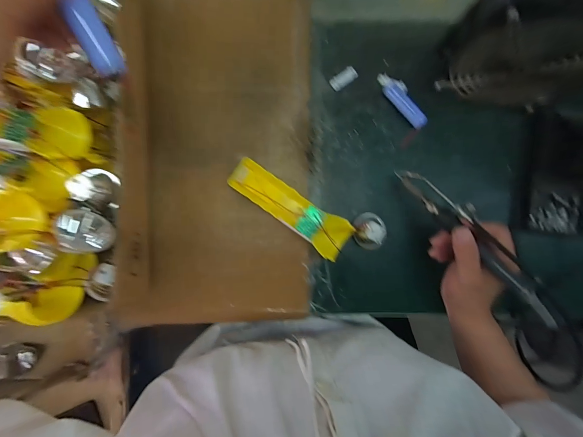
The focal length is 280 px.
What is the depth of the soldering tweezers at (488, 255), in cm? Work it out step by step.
Opposite edges: (407, 170), (564, 323)
Physical size across the view ≈ 23.7 cm
Size in pixels = sqrt((564 - 407)^2 + (323 - 170)^2) = 219 px
Depth = focal length * physical size / size in pixels = 280 * 23.7 / 219 = 30.3 cm
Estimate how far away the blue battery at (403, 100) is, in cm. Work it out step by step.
Opposite edges: (380, 73), (424, 125)
Physical size across the view ≈ 9.3 cm
Size in pixels = sqrt((424 - 380)^2 + (125 - 73)^2) = 68 px
Depth = focal length * physical size / size in pixels = 280 * 9.3 / 68 = 38.3 cm
